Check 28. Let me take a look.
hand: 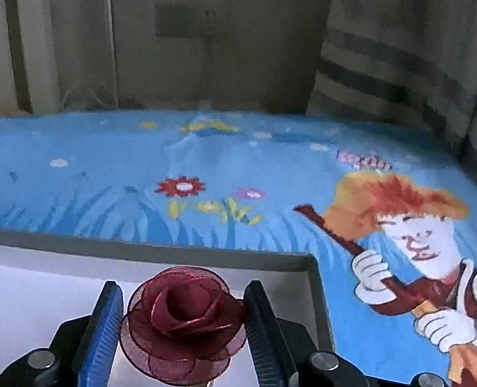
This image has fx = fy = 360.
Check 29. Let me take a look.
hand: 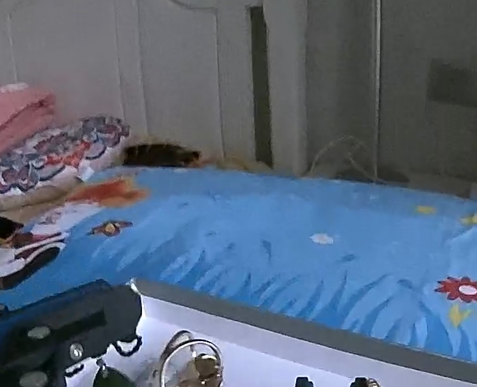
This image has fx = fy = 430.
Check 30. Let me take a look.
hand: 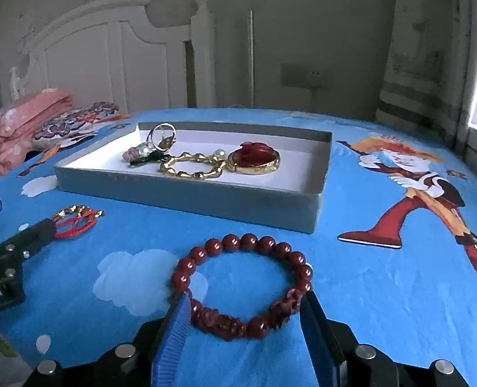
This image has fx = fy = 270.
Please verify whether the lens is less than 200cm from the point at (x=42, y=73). yes
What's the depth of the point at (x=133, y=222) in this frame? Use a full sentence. The point at (x=133, y=222) has a depth from the camera of 21.7cm.
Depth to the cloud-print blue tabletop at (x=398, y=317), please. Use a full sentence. The cloud-print blue tabletop at (x=398, y=317) is at a depth of 12.5cm.
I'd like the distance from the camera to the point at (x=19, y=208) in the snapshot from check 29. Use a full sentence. Relative to the camera, the point at (x=19, y=208) in the snapshot from check 29 sits at a depth of 77.6cm.
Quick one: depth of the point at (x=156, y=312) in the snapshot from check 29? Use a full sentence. Looking through the camera, the point at (x=156, y=312) in the snapshot from check 29 is about 27.7cm away.
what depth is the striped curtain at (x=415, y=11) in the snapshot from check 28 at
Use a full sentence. The striped curtain at (x=415, y=11) in the snapshot from check 28 has a depth from the camera of 49.7cm.
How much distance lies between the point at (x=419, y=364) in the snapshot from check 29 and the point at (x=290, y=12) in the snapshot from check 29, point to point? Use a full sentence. The Euclidean distance from the point at (x=419, y=364) in the snapshot from check 29 to the point at (x=290, y=12) in the snapshot from check 29 measures 80.9cm.
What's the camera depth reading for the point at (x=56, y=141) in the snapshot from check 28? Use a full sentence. The photo places the point at (x=56, y=141) in the snapshot from check 28 at a depth of 35.4cm.
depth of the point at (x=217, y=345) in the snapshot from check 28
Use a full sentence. The point at (x=217, y=345) in the snapshot from check 28 sits 10.1cm from the camera.
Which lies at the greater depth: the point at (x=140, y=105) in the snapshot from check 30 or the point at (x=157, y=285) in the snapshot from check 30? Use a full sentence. Ranking the point at (x=140, y=105) in the snapshot from check 30 and the point at (x=157, y=285) in the snapshot from check 30 by depth, the farther comes out as the point at (x=140, y=105) in the snapshot from check 30.
